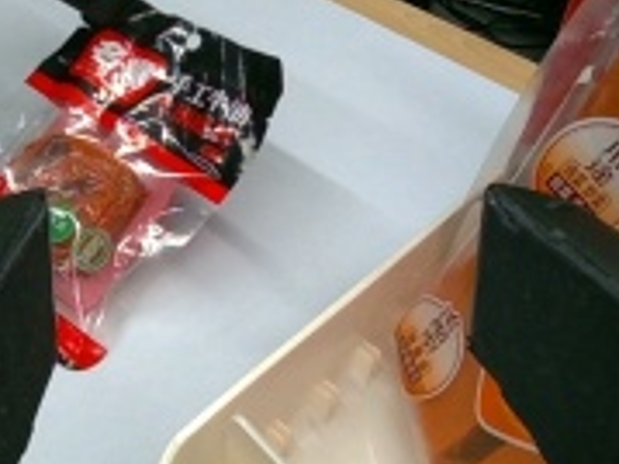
* **the surface at column 368, row 393 depth:** 294 mm.
* **camera range to the surface at column 447, row 192:** 393 mm.
* **the packet at column 140, row 140 range from camera:** 324 mm.
* **the surface at column 247, row 39 depth from viewpoint:** 468 mm.
* **further back: the surface at column 461, row 36 or the surface at column 596, row 195:** The surface at column 461, row 36.
* **estimated 3D distance, the surface at column 617, row 441 to the packet at column 140, row 140:** 274 mm.
